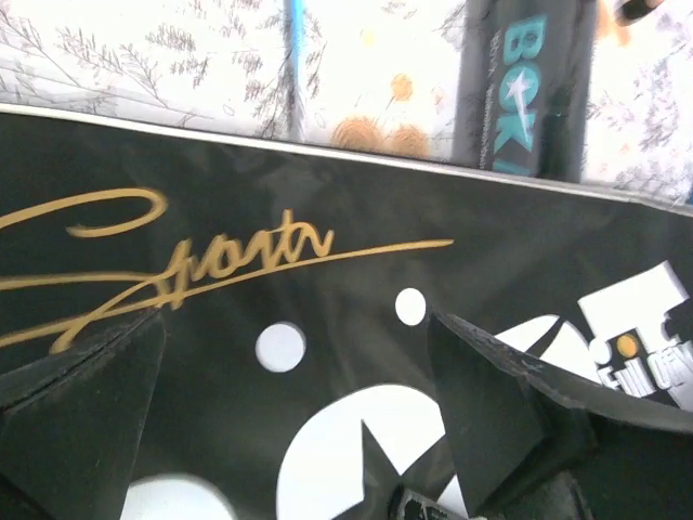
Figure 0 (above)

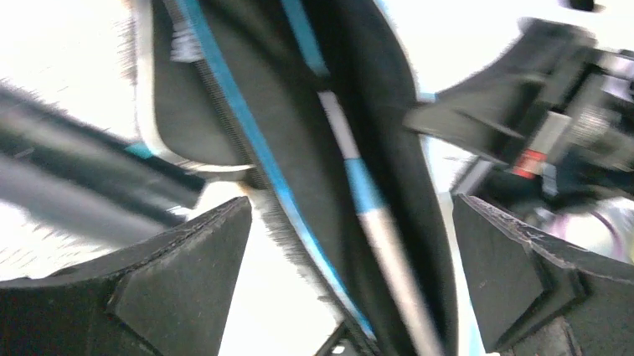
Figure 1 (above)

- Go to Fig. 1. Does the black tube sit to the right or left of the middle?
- left
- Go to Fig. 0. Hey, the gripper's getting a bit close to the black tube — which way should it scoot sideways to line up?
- right
